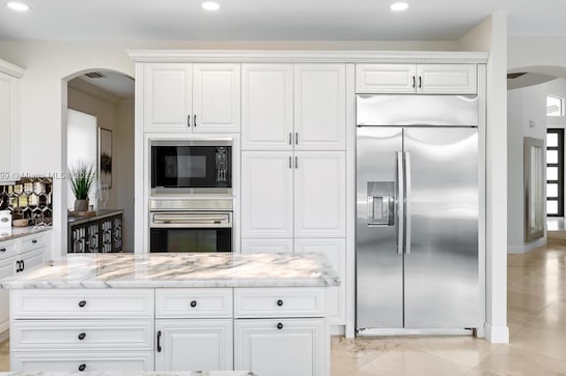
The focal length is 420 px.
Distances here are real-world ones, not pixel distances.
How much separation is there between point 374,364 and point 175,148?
2.34m

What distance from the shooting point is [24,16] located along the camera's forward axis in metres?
3.56

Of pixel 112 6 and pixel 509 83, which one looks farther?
pixel 509 83

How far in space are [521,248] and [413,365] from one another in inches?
220

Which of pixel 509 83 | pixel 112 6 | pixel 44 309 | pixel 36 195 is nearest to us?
pixel 44 309

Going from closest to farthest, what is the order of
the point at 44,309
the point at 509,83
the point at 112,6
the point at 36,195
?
the point at 44,309, the point at 112,6, the point at 36,195, the point at 509,83

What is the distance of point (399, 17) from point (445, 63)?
0.56m

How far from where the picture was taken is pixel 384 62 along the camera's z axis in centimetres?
362

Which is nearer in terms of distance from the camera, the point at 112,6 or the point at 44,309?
the point at 44,309

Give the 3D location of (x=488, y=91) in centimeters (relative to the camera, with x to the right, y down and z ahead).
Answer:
(176, -82, 355)

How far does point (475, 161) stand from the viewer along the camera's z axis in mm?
3553

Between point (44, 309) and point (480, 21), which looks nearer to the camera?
point (44, 309)

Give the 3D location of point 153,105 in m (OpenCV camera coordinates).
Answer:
(-1.11, -0.72, 3.66)

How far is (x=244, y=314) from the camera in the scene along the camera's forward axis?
2.05 metres

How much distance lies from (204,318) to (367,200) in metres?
1.97

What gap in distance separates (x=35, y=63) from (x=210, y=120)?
1.96 meters

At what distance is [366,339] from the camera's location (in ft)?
11.8

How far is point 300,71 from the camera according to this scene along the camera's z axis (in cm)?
365

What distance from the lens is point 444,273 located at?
11.8ft

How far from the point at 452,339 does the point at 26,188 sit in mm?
4183

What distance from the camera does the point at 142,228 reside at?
366 cm

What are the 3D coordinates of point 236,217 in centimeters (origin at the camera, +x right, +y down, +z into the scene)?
(-40, 25, 367)

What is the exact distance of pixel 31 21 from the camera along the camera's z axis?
3664mm
